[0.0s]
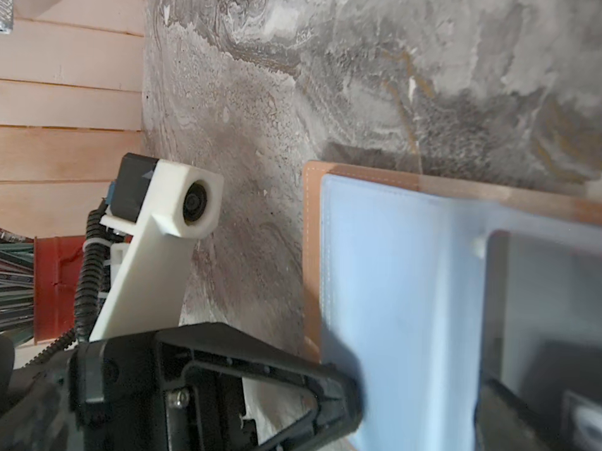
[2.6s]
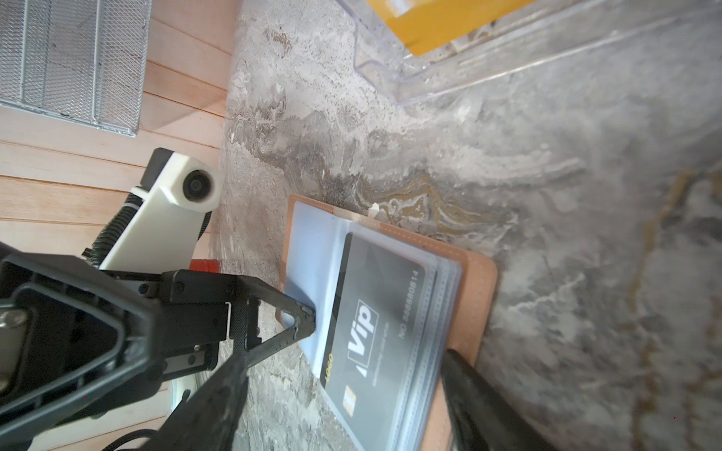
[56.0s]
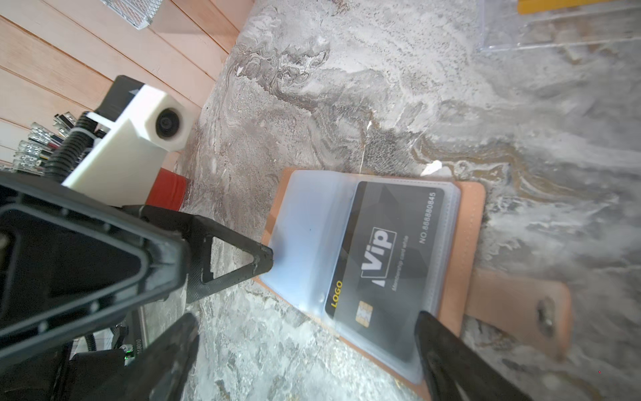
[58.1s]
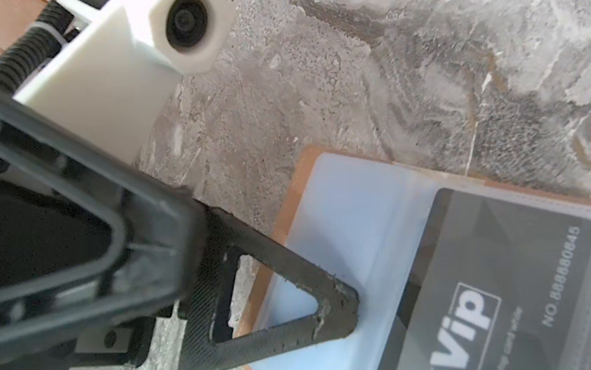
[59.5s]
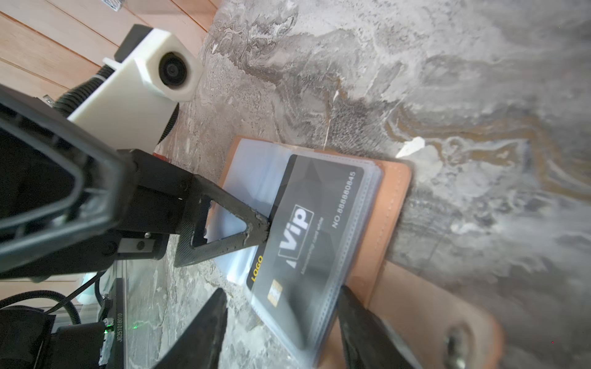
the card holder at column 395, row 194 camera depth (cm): 9.4
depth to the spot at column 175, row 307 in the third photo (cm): 29.6
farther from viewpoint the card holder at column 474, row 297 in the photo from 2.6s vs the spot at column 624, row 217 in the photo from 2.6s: card holder at column 474, row 297 in the photo from 2.6s
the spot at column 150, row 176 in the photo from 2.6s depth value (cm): 17.0
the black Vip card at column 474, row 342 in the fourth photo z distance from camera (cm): 13.1
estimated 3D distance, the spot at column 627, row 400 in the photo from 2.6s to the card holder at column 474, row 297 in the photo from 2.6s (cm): 4.0
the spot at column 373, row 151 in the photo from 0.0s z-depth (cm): 15.9
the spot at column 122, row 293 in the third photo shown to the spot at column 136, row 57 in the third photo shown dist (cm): 54.0
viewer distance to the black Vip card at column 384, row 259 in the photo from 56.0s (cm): 13.2
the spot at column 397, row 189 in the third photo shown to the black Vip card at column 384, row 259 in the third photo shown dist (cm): 4.1
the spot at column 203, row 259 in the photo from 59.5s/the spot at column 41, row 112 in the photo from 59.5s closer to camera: spot at column 41, row 112 in the photo from 59.5s
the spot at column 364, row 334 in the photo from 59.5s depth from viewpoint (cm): 7.2
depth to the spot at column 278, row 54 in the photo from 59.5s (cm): 20.9
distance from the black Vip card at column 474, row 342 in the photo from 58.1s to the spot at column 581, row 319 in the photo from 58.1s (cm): 3.1
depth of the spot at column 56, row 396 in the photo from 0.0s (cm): 8.9
